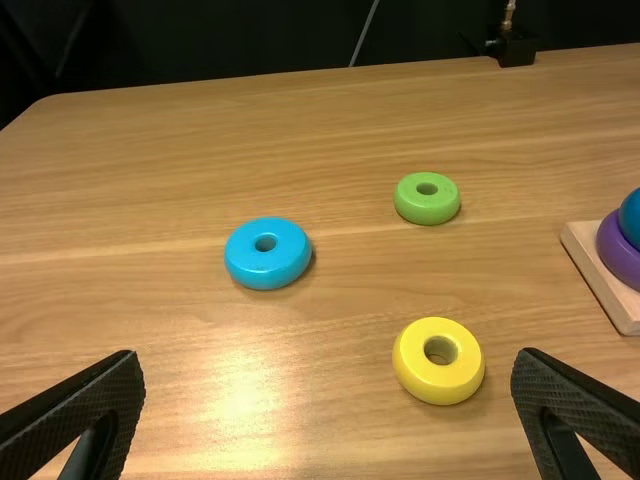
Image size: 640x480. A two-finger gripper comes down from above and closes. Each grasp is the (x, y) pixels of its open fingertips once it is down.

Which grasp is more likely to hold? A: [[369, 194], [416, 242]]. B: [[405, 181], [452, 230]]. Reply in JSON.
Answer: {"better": "B", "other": "slips"}

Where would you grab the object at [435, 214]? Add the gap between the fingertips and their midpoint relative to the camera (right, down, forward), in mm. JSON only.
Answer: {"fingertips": [[380, 199], [472, 209]], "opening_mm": 74, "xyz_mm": [84, -28, 321]}

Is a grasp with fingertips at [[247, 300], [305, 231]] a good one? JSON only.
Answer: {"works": true}

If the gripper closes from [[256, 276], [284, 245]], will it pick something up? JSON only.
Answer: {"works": false, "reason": "too_narrow"}

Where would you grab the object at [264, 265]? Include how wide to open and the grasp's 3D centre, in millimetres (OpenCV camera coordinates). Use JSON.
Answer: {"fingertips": [[213, 273], [324, 246]], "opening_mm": 83, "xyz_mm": [-39, 16, 288]}

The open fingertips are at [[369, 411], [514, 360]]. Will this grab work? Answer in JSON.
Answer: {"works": true}

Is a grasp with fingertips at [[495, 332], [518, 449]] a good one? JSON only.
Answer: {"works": false, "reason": "misses"}

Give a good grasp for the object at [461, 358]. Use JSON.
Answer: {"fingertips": [[375, 348], [501, 390]]}

